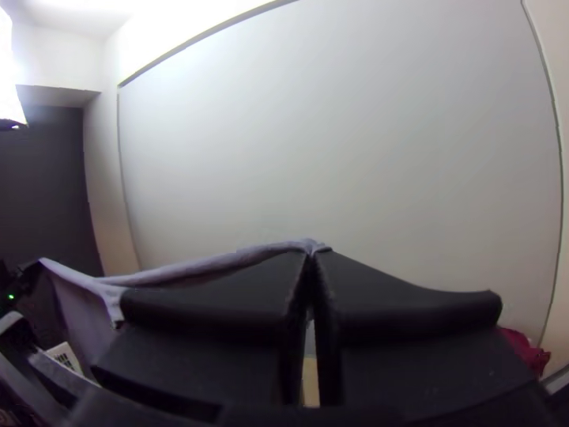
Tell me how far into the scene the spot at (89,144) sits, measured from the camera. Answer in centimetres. 138.3 cm.
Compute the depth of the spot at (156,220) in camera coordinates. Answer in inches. 46.4 in.
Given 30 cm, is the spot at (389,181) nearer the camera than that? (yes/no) No.
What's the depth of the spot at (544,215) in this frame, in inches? 21.3 in.
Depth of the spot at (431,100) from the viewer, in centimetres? 62.4 cm.
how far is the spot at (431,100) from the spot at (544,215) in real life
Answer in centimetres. 51.8 cm.
